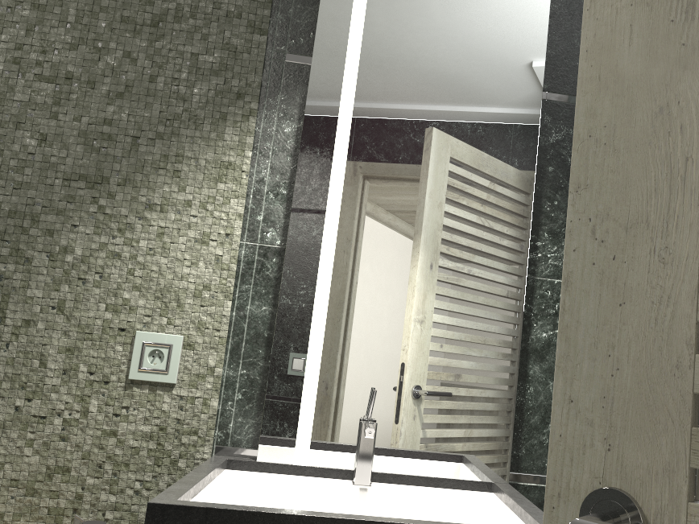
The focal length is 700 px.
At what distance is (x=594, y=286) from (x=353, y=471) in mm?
1331

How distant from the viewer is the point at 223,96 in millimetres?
2069

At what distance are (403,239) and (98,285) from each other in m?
0.83

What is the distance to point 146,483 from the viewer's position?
1.93m

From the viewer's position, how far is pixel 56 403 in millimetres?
1960

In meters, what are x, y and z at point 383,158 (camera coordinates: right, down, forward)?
(0.10, -0.29, 2.00)

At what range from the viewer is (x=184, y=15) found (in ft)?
6.90

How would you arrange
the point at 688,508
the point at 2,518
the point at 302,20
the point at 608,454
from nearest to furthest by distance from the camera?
the point at 688,508 → the point at 608,454 → the point at 2,518 → the point at 302,20

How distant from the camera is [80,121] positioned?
2.06m

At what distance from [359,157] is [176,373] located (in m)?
0.77

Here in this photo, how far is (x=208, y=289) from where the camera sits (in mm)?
1998

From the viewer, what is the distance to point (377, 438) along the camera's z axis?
1.90 m

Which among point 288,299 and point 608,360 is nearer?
point 608,360

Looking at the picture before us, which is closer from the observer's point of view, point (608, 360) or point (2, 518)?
point (608, 360)

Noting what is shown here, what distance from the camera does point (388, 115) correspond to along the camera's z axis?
79.4 inches

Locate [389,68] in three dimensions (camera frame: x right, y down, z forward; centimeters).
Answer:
(12, -56, 203)

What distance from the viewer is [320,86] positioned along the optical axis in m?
2.03

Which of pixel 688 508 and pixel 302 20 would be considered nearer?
pixel 688 508

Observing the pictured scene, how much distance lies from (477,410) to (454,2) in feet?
3.90

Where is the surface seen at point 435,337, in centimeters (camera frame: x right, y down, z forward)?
(24, 21, 193)

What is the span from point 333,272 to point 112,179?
662 mm

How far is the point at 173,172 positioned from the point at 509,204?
949 mm

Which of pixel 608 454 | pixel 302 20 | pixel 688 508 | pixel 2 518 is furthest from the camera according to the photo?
pixel 302 20
